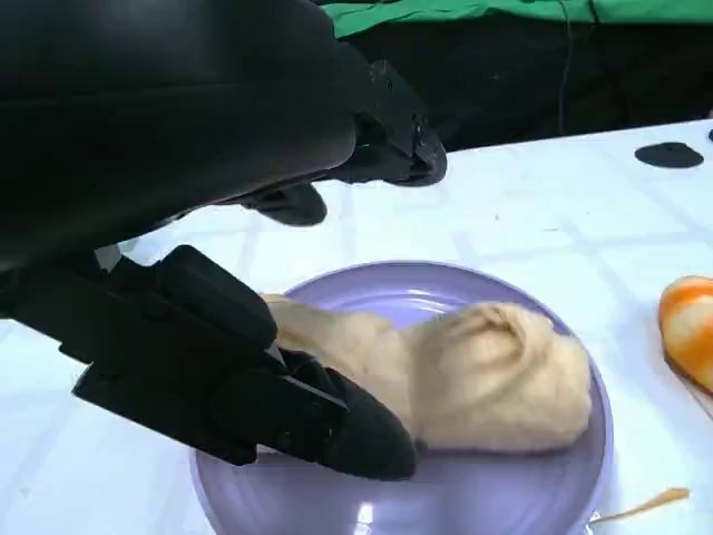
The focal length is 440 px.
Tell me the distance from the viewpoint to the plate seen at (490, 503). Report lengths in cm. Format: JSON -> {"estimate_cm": 18.6}
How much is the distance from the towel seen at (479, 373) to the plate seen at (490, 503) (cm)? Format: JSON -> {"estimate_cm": 5.7}
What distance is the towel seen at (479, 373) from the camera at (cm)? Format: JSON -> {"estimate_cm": 18.2}
